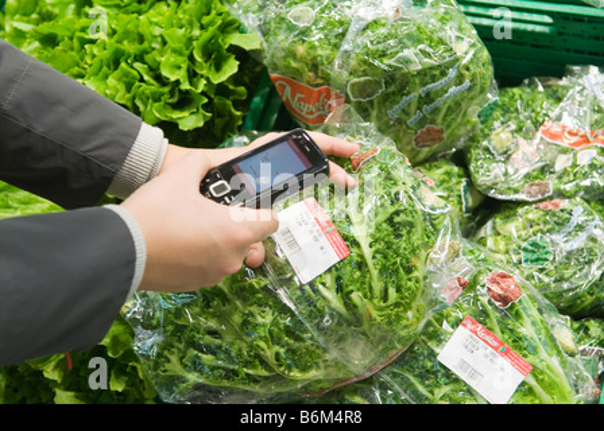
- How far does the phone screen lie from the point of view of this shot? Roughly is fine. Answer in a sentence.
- I'd say 697 mm.
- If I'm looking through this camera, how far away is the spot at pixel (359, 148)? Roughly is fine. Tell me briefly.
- Around 756 mm.
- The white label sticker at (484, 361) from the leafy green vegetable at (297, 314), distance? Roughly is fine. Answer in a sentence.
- It's about 159 mm.
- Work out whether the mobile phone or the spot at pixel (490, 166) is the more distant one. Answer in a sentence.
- The spot at pixel (490, 166) is further away.
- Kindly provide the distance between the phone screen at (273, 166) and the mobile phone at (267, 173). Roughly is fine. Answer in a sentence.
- It's about 8 mm.
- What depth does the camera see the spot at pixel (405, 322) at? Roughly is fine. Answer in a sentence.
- It's about 714 mm away.
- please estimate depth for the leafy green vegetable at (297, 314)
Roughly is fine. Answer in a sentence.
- Its depth is about 711 mm.
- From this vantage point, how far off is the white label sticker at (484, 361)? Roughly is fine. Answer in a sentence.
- I'd say 737 mm.
